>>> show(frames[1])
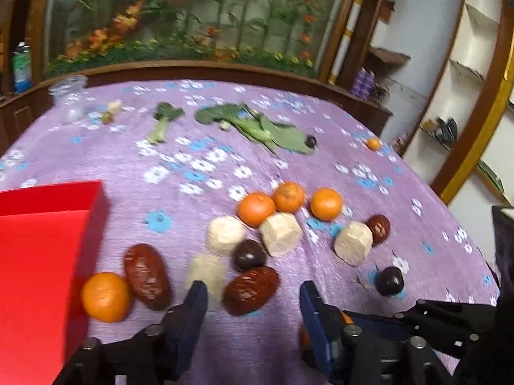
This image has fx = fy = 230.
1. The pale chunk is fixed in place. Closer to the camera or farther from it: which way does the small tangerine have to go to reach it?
closer
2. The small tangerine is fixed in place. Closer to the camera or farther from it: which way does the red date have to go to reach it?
farther
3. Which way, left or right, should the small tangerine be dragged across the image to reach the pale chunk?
left
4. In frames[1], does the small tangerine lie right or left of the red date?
right
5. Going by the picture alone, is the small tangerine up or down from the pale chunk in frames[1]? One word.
up
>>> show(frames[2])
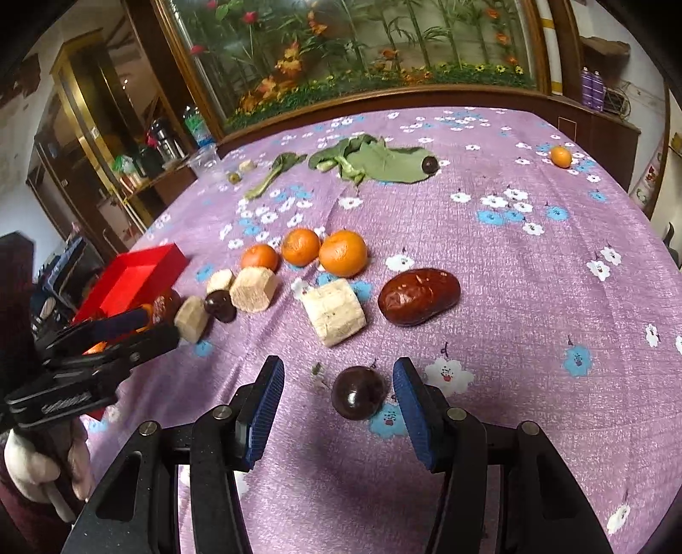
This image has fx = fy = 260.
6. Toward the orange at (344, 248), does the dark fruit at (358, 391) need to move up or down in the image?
up
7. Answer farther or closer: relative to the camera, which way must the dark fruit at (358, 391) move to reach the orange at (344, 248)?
farther
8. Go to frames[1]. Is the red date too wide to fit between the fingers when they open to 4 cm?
no
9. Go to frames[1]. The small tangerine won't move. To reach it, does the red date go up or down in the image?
up
